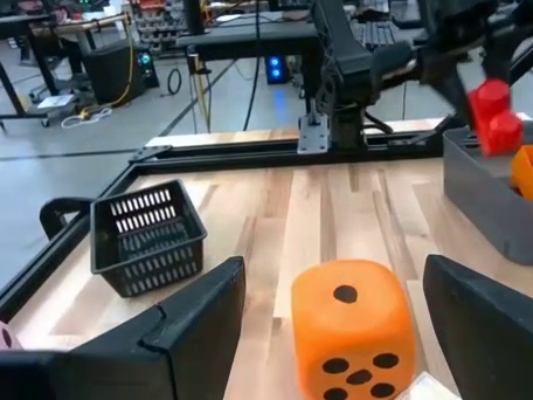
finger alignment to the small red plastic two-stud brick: right: 159 millimetres, up: 12 millimetres
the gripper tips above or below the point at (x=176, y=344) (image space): above
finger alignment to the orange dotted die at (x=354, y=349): right: 22 millimetres, down: 112 millimetres
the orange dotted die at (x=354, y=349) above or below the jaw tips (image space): below
